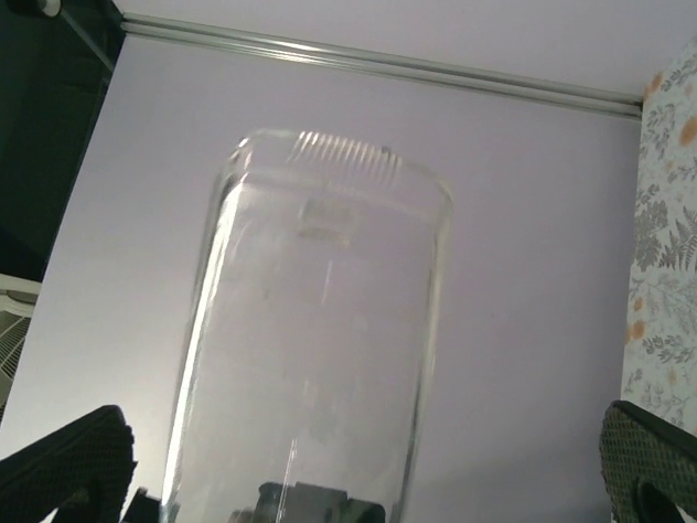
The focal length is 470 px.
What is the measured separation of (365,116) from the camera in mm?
852

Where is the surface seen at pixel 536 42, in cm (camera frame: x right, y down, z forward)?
(30.0, -34.9, 74.5)

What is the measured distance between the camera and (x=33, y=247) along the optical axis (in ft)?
9.272

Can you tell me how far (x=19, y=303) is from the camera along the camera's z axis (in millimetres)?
2063

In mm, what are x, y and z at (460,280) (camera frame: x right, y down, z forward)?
(188, 33, 788)

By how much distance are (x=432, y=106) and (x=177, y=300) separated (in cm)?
56.1

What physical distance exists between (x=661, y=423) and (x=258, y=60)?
36.33 inches

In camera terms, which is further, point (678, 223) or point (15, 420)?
point (15, 420)

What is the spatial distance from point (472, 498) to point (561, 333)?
297 millimetres

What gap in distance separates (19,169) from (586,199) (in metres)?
3.139

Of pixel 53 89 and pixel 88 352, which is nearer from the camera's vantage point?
pixel 88 352

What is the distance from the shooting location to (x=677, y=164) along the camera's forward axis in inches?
25.64

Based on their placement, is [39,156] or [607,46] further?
[39,156]

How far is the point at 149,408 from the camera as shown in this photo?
76.4 cm

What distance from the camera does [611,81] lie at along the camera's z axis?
2.604 feet

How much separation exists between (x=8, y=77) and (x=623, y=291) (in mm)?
3341

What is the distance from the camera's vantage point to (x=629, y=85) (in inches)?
31.35

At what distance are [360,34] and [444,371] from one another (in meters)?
0.587

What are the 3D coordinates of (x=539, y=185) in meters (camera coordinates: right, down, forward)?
(0.334, -0.131, 0.816)

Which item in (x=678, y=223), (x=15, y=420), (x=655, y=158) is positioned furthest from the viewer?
(x=15, y=420)

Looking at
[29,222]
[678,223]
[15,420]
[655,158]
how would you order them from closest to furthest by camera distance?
[678,223], [655,158], [15,420], [29,222]

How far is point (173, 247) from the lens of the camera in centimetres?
81.5

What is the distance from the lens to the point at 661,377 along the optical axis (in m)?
0.602
